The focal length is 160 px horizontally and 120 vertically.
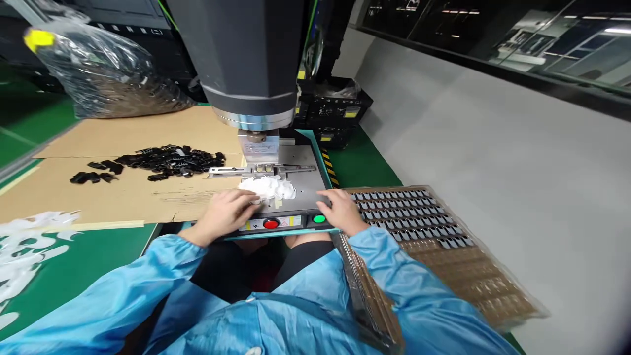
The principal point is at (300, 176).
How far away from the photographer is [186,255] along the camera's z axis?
278 mm

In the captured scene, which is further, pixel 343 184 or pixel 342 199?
pixel 343 184

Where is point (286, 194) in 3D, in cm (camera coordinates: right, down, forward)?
(-4.3, 7.4, 47.6)

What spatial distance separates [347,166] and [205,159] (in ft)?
5.313

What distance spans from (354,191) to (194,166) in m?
0.622

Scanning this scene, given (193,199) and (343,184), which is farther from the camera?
(343,184)

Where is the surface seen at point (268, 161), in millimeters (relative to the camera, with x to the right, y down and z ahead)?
(-84, -52, 416)

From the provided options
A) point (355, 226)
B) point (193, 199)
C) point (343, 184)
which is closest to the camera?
point (355, 226)

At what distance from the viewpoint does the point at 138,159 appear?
479 mm

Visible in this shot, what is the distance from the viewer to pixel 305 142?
2.201 feet

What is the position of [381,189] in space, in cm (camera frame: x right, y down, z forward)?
(38.6, 8.3, 75.0)

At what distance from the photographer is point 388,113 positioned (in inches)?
73.33

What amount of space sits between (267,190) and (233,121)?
0.263m

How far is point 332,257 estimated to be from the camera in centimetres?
49.6

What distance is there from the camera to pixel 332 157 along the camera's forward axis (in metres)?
1.885

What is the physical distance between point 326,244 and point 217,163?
0.530m

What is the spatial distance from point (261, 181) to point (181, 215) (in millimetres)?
233

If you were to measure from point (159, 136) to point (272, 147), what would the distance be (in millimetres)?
784

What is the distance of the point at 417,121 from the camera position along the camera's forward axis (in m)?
1.582

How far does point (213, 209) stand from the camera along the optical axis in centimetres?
33.8

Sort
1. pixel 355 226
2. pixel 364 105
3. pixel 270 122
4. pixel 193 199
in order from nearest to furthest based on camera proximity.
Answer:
pixel 270 122, pixel 355 226, pixel 193 199, pixel 364 105

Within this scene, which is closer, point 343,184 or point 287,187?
point 287,187

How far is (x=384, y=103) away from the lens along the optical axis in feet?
6.012
